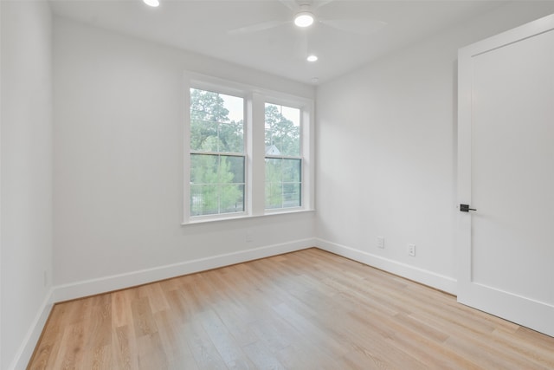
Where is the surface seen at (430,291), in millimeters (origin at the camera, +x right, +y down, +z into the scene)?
(1606, 1113, 2580)

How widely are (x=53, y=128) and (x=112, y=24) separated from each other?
46.1 inches

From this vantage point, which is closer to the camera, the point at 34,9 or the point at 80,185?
the point at 34,9

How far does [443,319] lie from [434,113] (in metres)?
2.01

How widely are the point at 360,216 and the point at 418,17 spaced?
233 cm

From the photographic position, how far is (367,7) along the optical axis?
2166 millimetres

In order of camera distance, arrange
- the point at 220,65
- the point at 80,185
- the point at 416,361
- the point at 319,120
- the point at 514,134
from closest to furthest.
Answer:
the point at 416,361, the point at 514,134, the point at 80,185, the point at 220,65, the point at 319,120

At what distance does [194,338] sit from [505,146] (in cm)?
293

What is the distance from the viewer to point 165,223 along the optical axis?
9.44 feet

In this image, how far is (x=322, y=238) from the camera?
4.08 m

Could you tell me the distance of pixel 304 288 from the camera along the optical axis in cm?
266

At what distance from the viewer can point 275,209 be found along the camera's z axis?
12.9ft

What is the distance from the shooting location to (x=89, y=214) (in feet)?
8.11

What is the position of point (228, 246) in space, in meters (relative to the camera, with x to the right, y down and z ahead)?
(-0.65, 0.83, 3.33)

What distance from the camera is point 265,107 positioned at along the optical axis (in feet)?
12.2

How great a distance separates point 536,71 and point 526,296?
1.77 m

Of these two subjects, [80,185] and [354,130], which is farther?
[354,130]

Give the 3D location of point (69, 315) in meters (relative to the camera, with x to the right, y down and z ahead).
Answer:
(-1.78, 1.12, 2.12)

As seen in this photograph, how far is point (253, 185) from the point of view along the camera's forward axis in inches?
139

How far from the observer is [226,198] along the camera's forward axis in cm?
341

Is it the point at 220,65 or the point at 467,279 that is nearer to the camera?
the point at 467,279

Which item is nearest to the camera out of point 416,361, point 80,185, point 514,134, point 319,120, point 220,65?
point 416,361

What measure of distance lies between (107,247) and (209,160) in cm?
147
